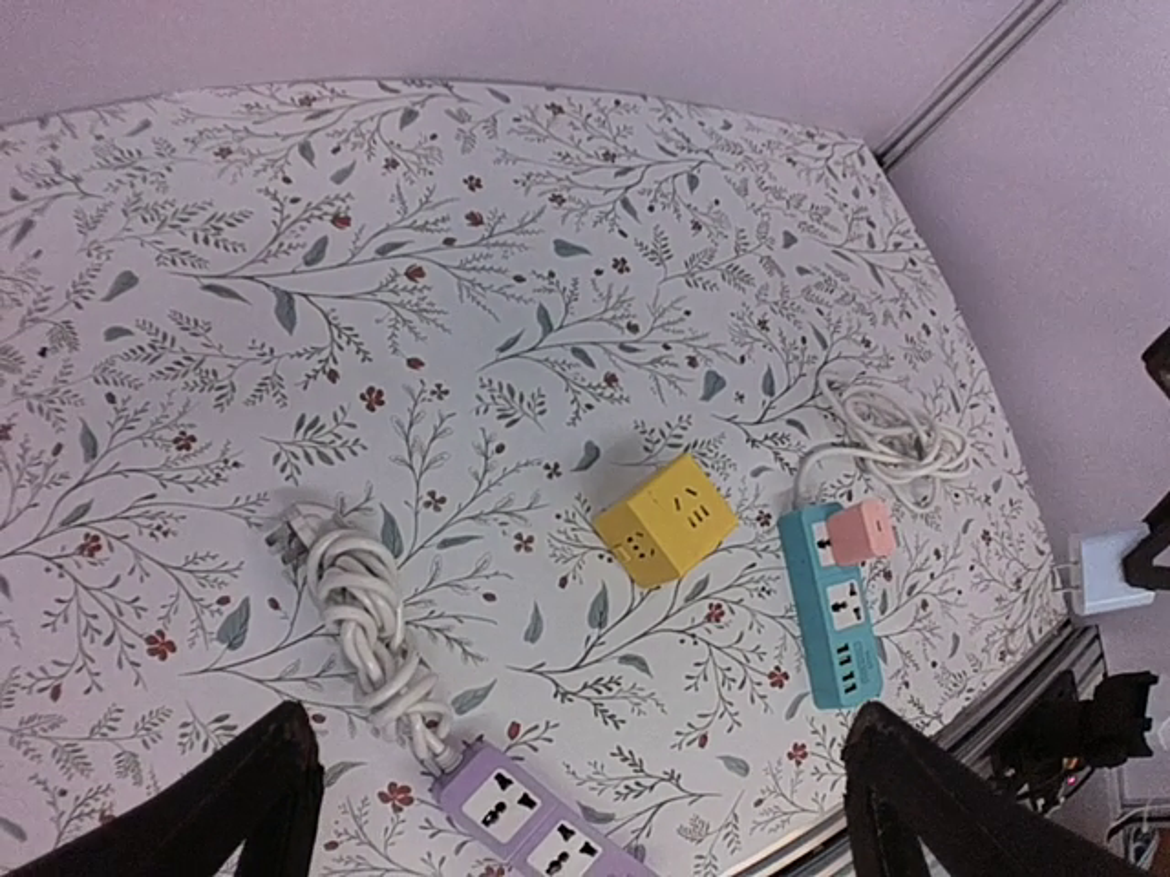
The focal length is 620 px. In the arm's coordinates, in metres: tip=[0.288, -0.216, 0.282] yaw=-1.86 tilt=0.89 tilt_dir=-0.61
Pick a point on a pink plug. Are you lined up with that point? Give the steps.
Pink plug: pixel (860, 528)
Where the gripper would land if lowered vertically: (417, 697)
Gap right in the image: about 0.297 m
Gap up in the image: about 0.108 m
Image right, in the arm's axes = (cos(yaw), sin(yaw)) = (cos(-1.86), sin(-1.86)) = (-0.285, -0.958)
Image up, in the arm's axes = (-sin(yaw), cos(yaw)) = (0.958, -0.285)
Move = gap right * image right + gap up * image up = 0.297 * (-0.285, -0.958) + 0.108 * (0.958, -0.285) = (0.019, -0.315) m
Goal = tip + move = (0.288, -0.216) + (0.019, -0.315) = (0.307, -0.531) m
Length of the move = sqrt(0.019^2 + (-0.315)^2) = 0.316 m
Lined up (within 0.02 m)? 0.316 >= 0.02, so no
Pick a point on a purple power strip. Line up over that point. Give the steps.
Purple power strip: pixel (489, 795)
Where the gripper would land if lowered vertically: (417, 697)
Gap right in the image: about 0.043 m
Gap up in the image: about -0.056 m
Image right, in the arm's axes = (cos(yaw), sin(yaw)) = (cos(-1.86), sin(-1.86)) = (-0.285, -0.958)
Image up, in the arm's axes = (-sin(yaw), cos(yaw)) = (0.958, -0.285)
Move = gap right * image right + gap up * image up = 0.043 * (-0.285, -0.958) + (-0.056) * (0.958, -0.285) = (-0.066, -0.025) m
Goal = tip + move = (0.288, -0.216) + (-0.066, -0.025) = (0.222, -0.241) m
Length of the move = sqrt((-0.066)^2 + (-0.025)^2) = 0.071 m
Lined up before moving (within 0.02 m)? 0.071 >= 0.02, so no
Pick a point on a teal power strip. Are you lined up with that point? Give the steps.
Teal power strip: pixel (838, 638)
Where the gripper would land if lowered vertically: (417, 697)
Gap right in the image: about 0.299 m
Gap up in the image: about 0.033 m
Image right, in the arm's axes = (cos(yaw), sin(yaw)) = (cos(-1.86), sin(-1.86)) = (-0.285, -0.958)
Image up, in the arm's axes = (-sin(yaw), cos(yaw)) = (0.958, -0.285)
Move = gap right * image right + gap up * image up = 0.299 * (-0.285, -0.958) + 0.033 * (0.958, -0.285) = (-0.054, -0.296) m
Goal = tip + move = (0.288, -0.216) + (-0.054, -0.296) = (0.234, -0.512) m
Length of the move = sqrt((-0.054)^2 + (-0.296)^2) = 0.301 m
Lined up (within 0.02 m)? 0.301 >= 0.02, so no
